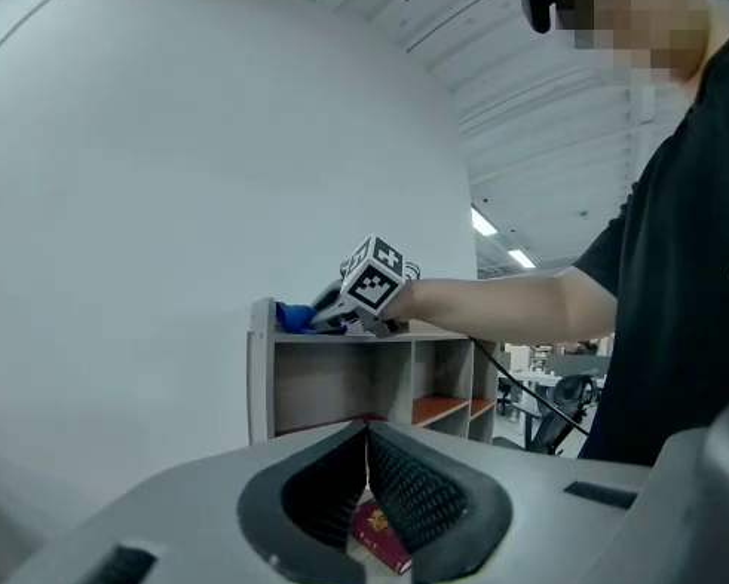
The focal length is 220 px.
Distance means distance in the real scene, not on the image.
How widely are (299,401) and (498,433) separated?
3.153 metres

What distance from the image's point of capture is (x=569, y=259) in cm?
384.6

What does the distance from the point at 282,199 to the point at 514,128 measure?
6.931ft

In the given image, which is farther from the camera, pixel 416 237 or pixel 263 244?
pixel 416 237

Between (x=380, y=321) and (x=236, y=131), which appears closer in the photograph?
(x=380, y=321)

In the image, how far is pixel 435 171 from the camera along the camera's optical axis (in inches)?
36.23

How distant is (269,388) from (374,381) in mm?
331

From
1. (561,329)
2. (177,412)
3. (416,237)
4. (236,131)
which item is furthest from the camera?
(416,237)

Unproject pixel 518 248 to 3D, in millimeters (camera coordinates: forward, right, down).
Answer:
(3749, 2897, -856)

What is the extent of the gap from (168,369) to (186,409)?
0.261 feet

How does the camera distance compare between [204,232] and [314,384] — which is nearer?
[204,232]

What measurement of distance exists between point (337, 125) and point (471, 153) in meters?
1.860

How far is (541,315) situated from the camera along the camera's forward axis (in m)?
0.267

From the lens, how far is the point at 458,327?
1.054 ft

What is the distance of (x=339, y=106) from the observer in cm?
61.6

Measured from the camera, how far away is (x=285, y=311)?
0.350m

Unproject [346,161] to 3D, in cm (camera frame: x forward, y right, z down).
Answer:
(60.8, -5.1, -38.0)

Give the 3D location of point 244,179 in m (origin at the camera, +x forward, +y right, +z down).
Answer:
(0.425, -0.254, -0.245)

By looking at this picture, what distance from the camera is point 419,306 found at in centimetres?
32.7

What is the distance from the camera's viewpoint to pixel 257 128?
448mm

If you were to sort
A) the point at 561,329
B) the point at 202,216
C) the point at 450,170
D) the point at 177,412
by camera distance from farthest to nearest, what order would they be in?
1. the point at 450,170
2. the point at 202,216
3. the point at 177,412
4. the point at 561,329

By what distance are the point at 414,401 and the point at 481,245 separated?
4.083 metres

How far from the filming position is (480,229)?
251.7 centimetres
